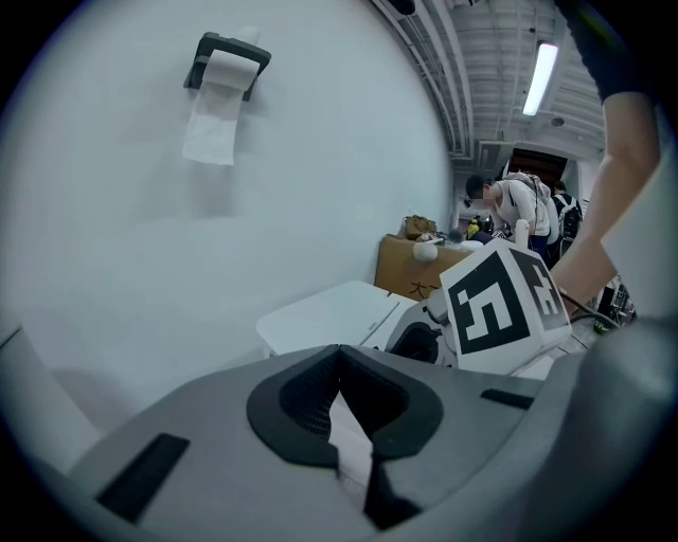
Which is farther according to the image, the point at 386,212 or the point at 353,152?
the point at 386,212

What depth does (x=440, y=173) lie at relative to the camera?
1937 mm

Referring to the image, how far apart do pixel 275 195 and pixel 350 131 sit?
44.8 centimetres

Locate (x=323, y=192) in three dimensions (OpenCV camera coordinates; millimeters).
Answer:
(-53, -266, 523)

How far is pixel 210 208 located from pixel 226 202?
39 mm

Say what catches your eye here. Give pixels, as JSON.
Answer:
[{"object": "toilet paper holder", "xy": [251, 51]}]

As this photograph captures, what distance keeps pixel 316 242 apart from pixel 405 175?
921mm

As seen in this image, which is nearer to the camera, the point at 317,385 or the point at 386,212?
the point at 317,385

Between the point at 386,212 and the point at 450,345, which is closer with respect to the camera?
the point at 450,345

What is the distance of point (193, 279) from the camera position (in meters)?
0.291

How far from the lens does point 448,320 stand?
0.368ft

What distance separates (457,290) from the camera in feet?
0.320

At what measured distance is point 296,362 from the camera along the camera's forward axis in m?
0.080

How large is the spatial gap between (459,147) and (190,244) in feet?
14.177

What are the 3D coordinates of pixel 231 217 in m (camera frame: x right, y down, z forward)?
(-0.256, -0.122, 0.331)

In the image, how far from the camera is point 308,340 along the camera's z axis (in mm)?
260

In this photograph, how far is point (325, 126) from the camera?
17.86 inches

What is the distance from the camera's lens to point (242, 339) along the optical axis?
15.83 inches
